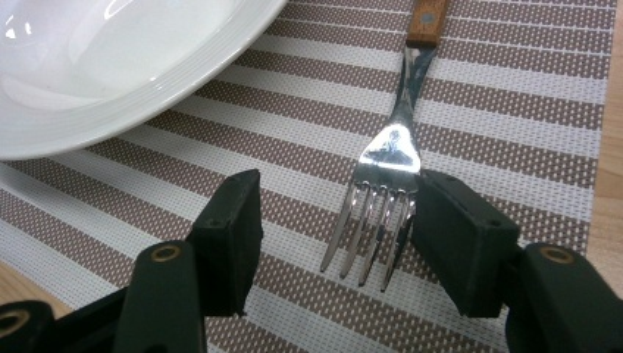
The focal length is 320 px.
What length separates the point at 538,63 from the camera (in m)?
0.124

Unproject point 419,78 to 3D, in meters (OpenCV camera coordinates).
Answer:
(0.044, -0.040, 0.129)

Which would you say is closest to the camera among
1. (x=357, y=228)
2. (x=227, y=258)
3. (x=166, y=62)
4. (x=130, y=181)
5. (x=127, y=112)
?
(x=227, y=258)

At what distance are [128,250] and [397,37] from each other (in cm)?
14.8

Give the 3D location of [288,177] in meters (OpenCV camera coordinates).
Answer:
(-0.009, 0.000, 0.127)

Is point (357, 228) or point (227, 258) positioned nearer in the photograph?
point (227, 258)

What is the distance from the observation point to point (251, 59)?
0.528ft

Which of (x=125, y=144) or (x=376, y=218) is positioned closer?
(x=376, y=218)

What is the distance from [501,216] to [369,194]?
0.124 feet

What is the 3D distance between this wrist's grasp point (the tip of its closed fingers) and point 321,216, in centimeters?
1.1

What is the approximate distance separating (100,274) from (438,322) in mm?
127

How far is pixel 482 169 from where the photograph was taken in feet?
0.365

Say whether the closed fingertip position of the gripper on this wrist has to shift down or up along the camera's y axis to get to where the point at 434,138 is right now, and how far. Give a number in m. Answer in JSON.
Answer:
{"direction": "up", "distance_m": 0.021}

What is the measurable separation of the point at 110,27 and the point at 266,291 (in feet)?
0.608

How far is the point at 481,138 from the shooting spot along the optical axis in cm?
11.6

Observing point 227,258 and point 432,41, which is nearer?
point 227,258

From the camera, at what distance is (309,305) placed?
0.345ft

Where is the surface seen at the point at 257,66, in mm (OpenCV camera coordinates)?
(-26, -54, 158)

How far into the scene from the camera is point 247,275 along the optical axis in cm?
8.0

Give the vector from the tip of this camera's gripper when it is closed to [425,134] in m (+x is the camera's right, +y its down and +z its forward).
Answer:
(0.035, -0.022, 0.010)

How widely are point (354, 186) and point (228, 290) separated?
0.158 feet

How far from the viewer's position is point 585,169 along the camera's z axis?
0.104 m

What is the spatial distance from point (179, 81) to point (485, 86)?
11.8 centimetres

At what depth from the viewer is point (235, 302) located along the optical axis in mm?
72

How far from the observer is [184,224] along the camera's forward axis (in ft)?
0.422

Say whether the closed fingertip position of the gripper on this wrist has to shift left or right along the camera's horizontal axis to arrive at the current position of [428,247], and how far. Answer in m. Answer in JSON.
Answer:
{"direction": "right", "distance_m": 0.022}

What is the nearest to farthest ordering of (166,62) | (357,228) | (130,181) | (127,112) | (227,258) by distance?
(227,258) < (357,228) < (127,112) < (130,181) < (166,62)
